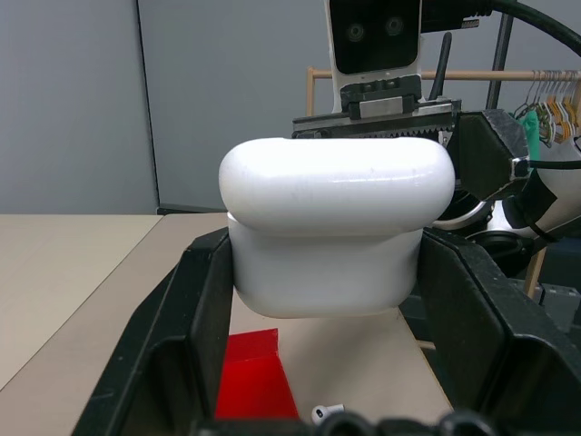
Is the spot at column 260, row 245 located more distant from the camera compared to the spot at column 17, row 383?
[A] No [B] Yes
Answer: [A]
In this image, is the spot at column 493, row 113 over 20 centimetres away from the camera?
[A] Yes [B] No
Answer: [B]
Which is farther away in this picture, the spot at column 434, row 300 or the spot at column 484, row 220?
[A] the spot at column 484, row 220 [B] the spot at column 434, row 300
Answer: [A]
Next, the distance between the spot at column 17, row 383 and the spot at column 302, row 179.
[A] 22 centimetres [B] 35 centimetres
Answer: [B]
